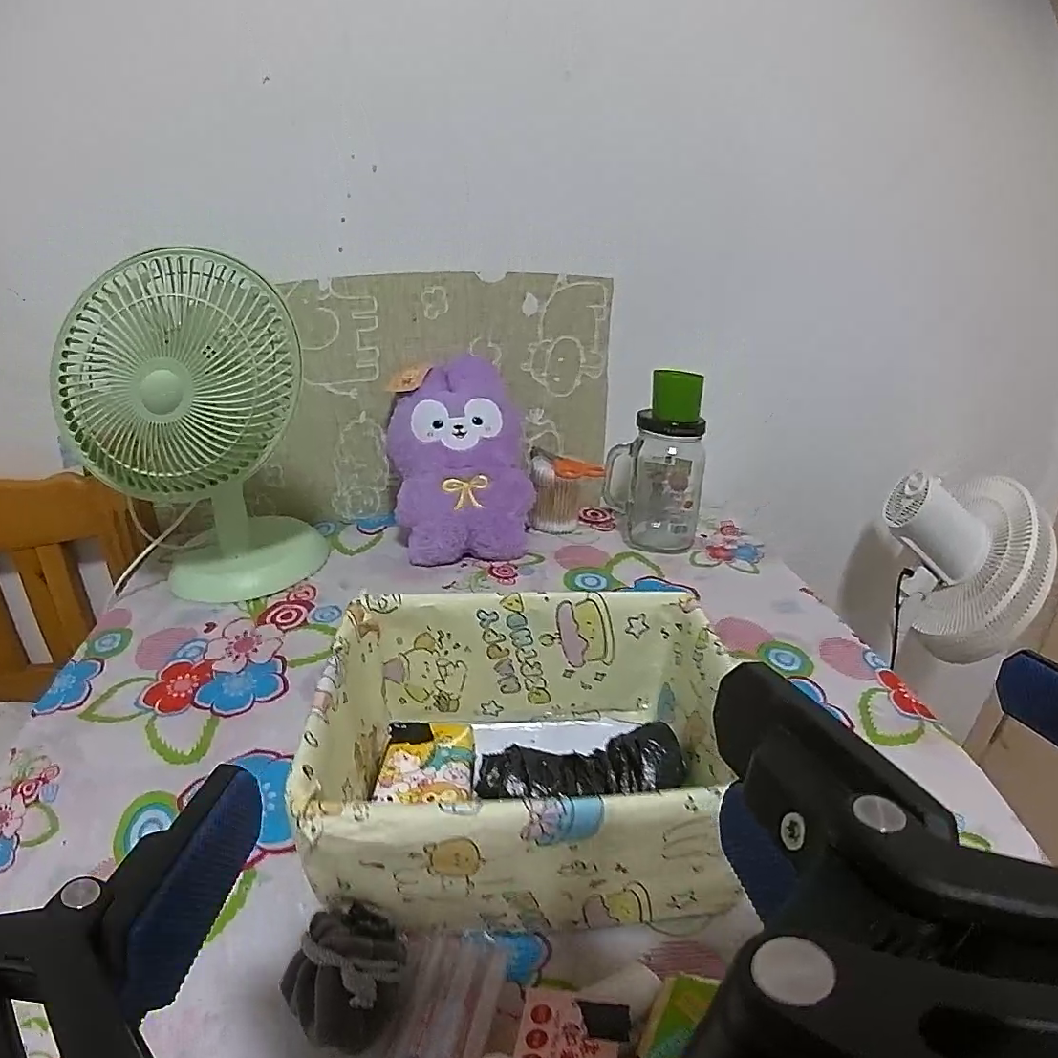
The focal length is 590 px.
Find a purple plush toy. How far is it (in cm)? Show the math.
Pixel: (457, 432)
Edges: (396, 467), (521, 452)
Apparent size = √((521 − 396)² + (467 − 452)²) = 126 px
True size ≈ 12.5 cm
Depth = focal length × true size / apparent size = 590 × 12.5 / 126 = 58.5 cm
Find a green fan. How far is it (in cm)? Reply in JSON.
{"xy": [175, 363], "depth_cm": 36.2}
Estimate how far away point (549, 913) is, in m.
0.226
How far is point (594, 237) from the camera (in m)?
0.552
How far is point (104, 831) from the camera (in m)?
0.276
